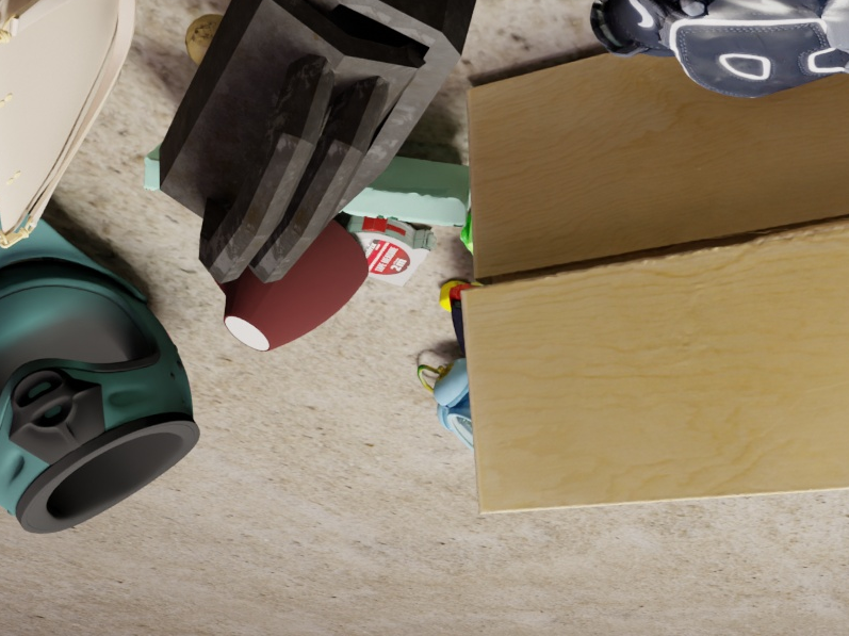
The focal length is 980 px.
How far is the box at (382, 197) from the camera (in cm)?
62.1
